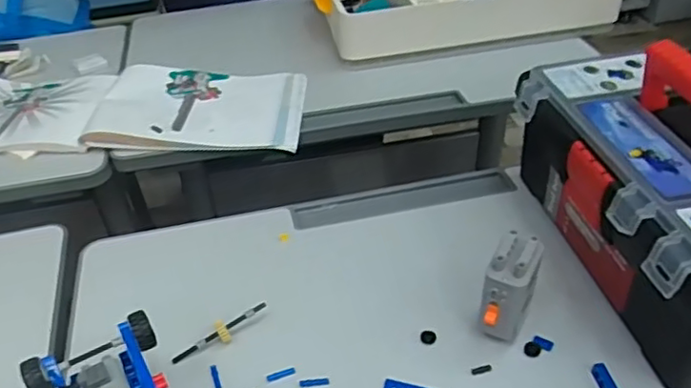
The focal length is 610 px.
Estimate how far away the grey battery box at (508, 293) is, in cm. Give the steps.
Edges: (526, 233), (491, 338)
Physical size ≈ 8.8 cm
Size in pixels = √((526 - 491)² + (338 - 233)²) = 111 px
Distance = focal length · physical size / size in pixels = 610 · 8.8 / 111 = 48.4 cm
